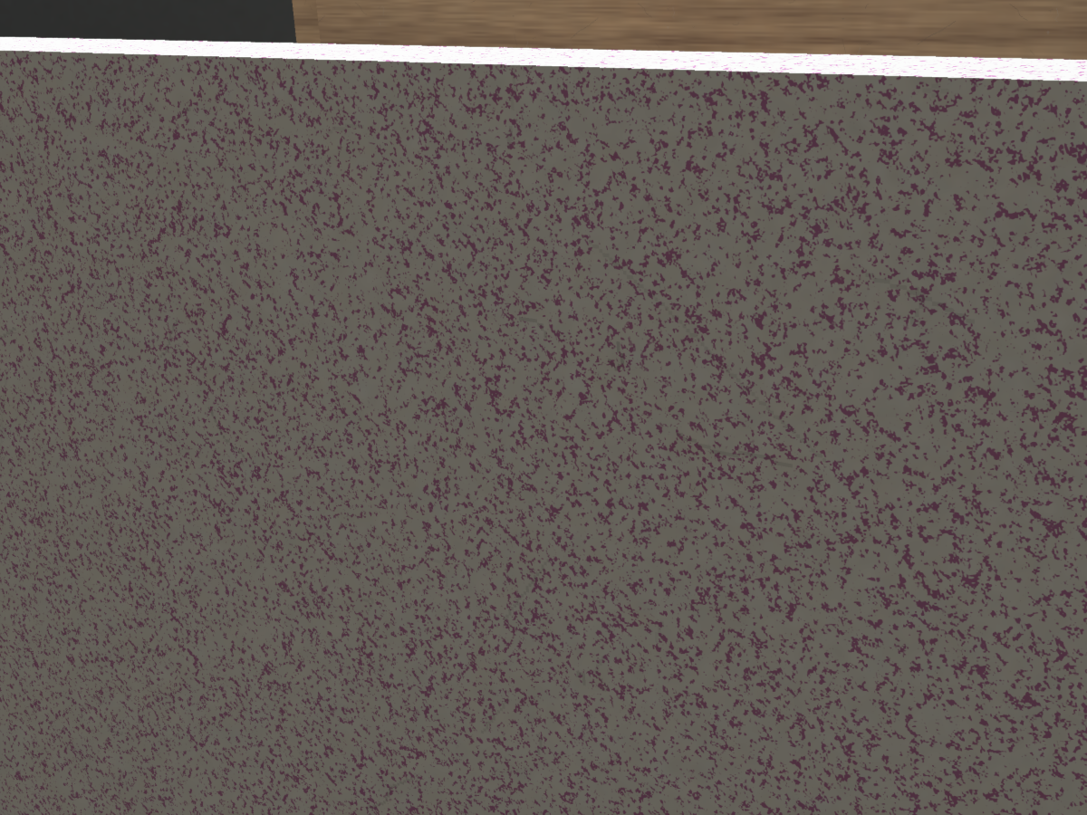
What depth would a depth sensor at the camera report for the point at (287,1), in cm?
Roughly 406.0 centimetres from the viewpoint.
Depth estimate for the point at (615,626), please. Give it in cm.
Its depth is about 28.9 centimetres.
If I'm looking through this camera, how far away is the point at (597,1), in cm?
It's roughly 63.1 centimetres from the lens.
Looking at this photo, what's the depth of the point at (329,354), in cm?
It's roughly 31.2 centimetres from the lens.
